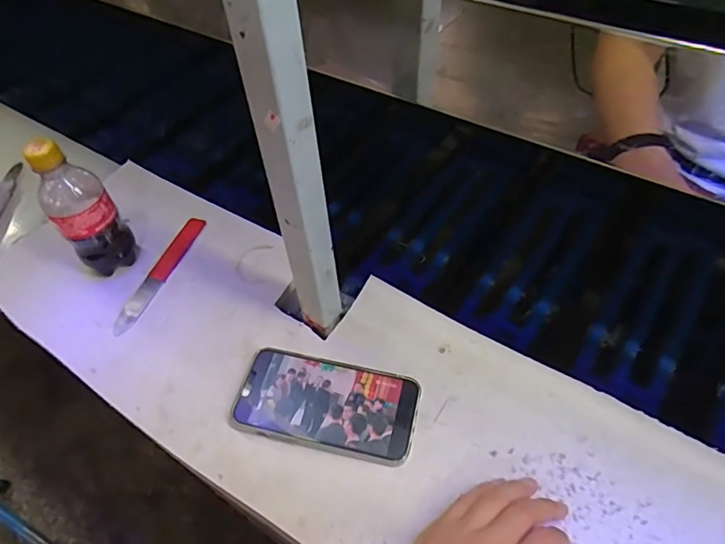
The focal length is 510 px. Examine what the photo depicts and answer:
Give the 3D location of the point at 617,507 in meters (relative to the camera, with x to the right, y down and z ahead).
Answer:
(0.201, 0.185, 0.401)

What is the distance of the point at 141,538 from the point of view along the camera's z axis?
1040 mm

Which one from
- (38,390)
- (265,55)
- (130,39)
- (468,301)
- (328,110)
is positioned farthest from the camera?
(38,390)

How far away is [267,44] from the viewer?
0.936 ft

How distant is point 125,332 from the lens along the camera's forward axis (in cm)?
52.8

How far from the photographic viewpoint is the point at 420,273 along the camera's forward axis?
25.52 inches

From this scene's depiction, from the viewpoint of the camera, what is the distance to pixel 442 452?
43.7cm

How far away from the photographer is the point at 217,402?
469 mm

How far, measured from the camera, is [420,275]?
646mm

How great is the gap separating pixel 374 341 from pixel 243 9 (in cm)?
32.0

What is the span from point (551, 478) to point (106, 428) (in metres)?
1.125

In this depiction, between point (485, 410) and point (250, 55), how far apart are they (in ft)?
1.137

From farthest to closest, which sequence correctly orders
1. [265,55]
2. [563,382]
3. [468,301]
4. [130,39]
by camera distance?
[130,39] > [468,301] > [563,382] > [265,55]

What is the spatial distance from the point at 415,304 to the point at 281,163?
227 millimetres

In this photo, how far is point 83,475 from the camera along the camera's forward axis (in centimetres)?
115.5

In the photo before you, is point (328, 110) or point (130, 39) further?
point (130, 39)

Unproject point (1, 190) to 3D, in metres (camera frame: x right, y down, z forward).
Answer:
(-0.483, -0.109, 0.682)

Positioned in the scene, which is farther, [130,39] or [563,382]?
[130,39]

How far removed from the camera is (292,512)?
41.5cm

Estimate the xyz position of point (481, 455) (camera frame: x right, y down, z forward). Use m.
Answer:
(0.101, 0.156, 0.434)

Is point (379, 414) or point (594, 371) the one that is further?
point (594, 371)

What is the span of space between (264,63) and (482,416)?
33.9 cm

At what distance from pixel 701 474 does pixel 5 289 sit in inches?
28.13
